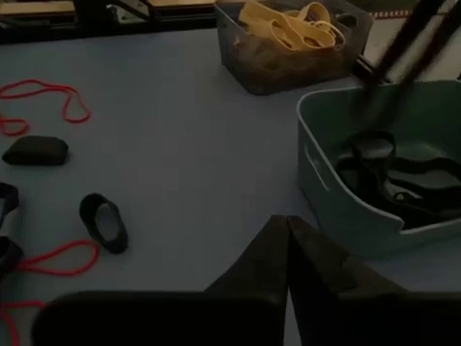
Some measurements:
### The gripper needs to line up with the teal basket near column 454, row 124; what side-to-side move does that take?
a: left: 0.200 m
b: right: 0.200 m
b: right: 0.200 m

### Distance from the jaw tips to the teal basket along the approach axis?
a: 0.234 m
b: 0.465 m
a: 0.234 m

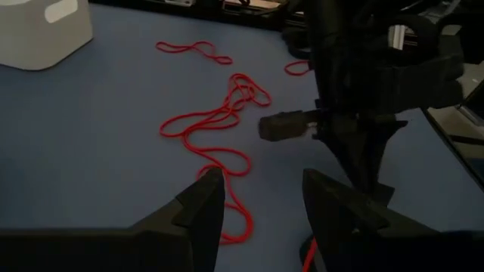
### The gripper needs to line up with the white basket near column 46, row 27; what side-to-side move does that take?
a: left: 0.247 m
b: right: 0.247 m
a: left: 0.247 m

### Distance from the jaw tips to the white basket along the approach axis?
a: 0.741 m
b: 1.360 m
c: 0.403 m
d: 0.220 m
d: 0.220 m

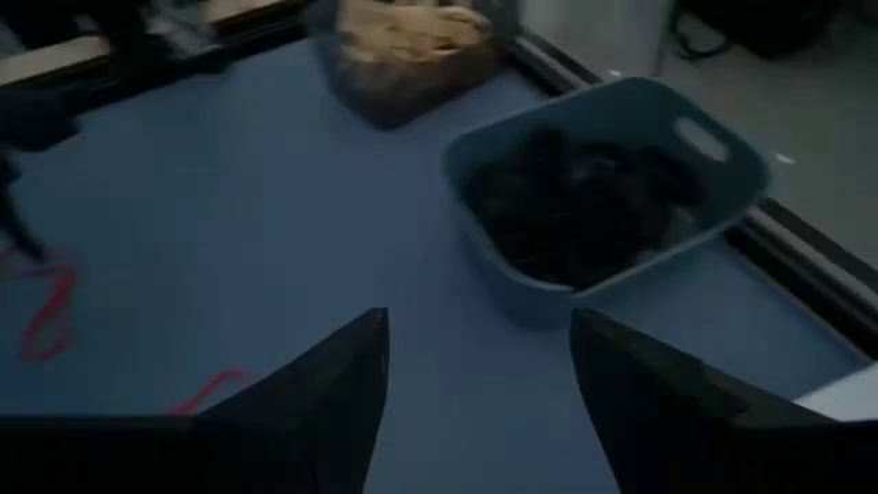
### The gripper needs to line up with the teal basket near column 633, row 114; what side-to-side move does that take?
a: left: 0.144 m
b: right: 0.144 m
b: right: 0.144 m

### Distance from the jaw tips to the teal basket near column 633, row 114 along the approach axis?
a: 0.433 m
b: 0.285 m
b: 0.285 m

